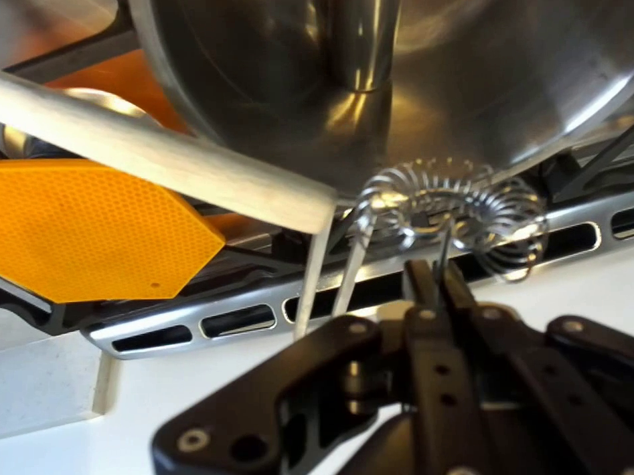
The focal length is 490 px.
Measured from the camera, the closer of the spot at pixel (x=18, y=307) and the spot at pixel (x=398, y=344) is the spot at pixel (x=398, y=344).
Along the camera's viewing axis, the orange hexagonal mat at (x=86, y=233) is 0.370m out.
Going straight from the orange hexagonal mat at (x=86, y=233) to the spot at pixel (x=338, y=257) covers 0.201m.
